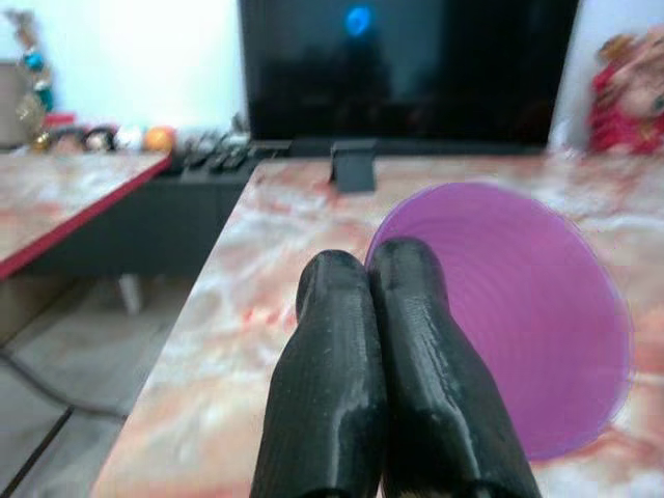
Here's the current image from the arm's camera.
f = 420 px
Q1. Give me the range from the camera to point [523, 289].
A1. about 13.8 cm

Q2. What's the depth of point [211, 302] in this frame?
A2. about 37.8 cm

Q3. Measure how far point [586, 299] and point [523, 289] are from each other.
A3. about 1.9 cm

